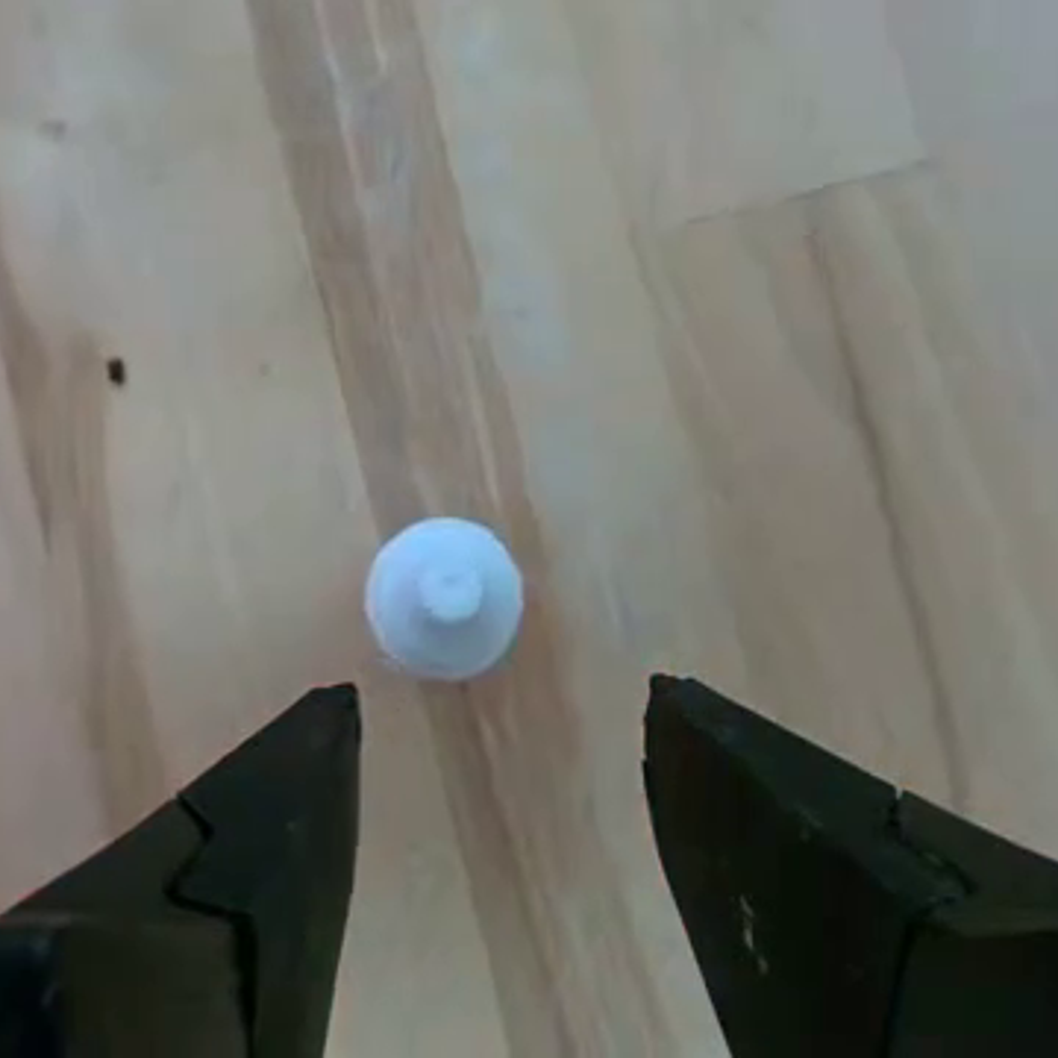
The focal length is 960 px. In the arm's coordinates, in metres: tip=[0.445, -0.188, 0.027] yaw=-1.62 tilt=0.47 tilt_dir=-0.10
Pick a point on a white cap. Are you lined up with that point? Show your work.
White cap: at (445, 598)
Spot straight below the gripper: (472, 693)
Error right in the picture ≈ -0.005 m
Error up in the picture ≈ 0.014 m
Picture right, in the arm's axes = (cos(yaw), sin(yaw)) = (cos(-1.62), sin(-1.62)) = (-0.049, -0.999)
Picture up, in the arm's axes = (-sin(yaw), cos(yaw)) = (0.999, -0.049)
Move = error right × picture right + error up × picture up = -0.005 × (-0.049, -0.999) + 0.014 × (0.999, -0.049) = (0.014, 0.004) m
New position = tip + move = (0.445, -0.188) + (0.014, 0.004) = (0.459, -0.184) m
Length of the move = √(0.014² + 0.004²) = 0.015 m
Lined up (within 0.02 m)? 0.015 < 0.02, so yes
